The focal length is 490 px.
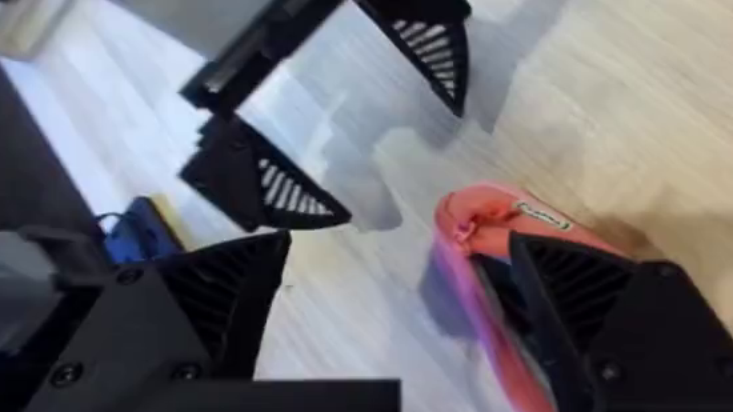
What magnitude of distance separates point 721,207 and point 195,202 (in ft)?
1.414

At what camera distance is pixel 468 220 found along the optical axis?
0.269m

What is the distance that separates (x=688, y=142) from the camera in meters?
0.299

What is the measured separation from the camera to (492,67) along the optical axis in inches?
14.02

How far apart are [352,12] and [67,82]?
37.2 centimetres

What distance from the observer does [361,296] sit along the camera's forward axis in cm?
39.9

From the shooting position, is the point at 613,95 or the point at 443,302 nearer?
the point at 613,95

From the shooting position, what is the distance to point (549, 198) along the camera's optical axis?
13.20 inches

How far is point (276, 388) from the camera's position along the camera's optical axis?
0.101m

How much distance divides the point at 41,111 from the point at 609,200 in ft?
2.043

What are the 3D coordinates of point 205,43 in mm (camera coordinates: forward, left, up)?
(224, 72, 74)

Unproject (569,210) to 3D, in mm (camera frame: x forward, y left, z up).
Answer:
(329, -140, -3)

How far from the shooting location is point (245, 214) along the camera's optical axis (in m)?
0.280

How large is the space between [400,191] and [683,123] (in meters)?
0.200

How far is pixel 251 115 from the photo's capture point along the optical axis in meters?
0.455

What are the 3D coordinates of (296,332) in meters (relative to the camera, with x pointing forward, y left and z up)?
(0.426, 0.060, -0.109)

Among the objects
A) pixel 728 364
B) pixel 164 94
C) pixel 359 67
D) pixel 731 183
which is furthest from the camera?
pixel 164 94

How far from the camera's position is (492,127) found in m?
0.355

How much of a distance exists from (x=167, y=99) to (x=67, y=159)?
0.534 ft

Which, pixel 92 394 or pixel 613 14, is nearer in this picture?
pixel 92 394

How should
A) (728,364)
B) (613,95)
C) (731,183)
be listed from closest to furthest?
(728,364) → (731,183) → (613,95)

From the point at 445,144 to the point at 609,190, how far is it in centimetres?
12.1
